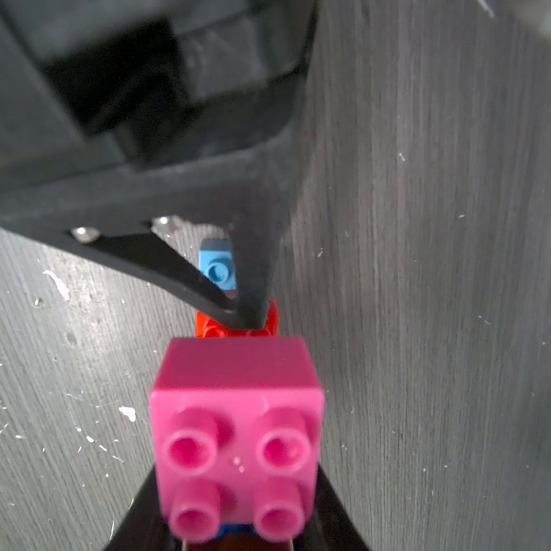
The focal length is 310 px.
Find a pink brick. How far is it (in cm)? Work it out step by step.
Location: (235, 398)
Edges: (153, 441), (319, 438)
Apparent size = √((319 - 153)² + (441 - 438)²) = 166 px
Actual size ≈ 3.1 cm
Depth = focal length × actual size / apparent size = 310 × 3.1 / 166 = 5.8 cm
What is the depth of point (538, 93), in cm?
13.4
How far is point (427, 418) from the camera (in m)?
0.181
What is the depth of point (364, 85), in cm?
12.9
